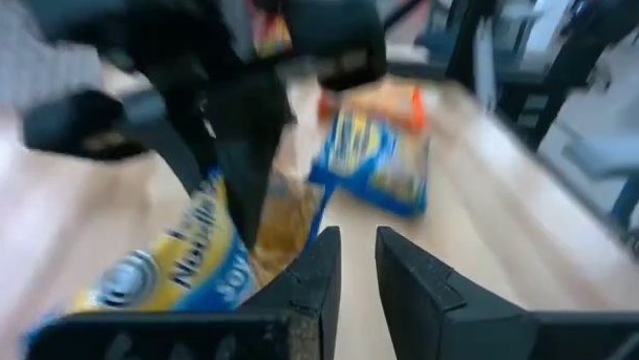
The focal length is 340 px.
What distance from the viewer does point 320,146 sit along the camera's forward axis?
405mm

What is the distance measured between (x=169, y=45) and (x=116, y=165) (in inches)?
9.39

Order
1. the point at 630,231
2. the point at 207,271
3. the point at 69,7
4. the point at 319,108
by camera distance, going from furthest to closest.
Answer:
the point at 319,108, the point at 630,231, the point at 207,271, the point at 69,7

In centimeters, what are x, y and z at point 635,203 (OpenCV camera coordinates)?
(33.0, 2.4, 34.3)

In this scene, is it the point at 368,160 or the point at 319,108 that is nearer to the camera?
the point at 368,160

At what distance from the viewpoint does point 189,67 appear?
16.4 cm

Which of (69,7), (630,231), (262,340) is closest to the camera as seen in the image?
(262,340)

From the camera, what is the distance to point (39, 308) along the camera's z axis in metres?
0.221

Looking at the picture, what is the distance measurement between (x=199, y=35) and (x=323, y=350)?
0.142m

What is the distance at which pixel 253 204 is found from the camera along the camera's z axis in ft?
0.545

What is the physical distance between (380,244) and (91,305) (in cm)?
11.0

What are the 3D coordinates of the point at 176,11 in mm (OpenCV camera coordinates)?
(-55, -65, 131)

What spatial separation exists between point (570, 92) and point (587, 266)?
492 mm

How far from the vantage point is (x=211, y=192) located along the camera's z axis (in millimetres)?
158

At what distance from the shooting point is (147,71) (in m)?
0.161

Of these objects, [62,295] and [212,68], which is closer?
[212,68]

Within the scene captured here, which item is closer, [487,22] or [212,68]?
[212,68]

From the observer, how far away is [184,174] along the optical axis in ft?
0.556

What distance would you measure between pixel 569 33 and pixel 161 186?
2.376ft

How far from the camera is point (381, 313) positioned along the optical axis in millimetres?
238

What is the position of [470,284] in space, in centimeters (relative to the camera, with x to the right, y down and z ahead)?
(3.0, 2.1, 6.7)

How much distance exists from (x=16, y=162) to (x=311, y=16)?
35.2cm

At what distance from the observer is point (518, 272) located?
0.913ft
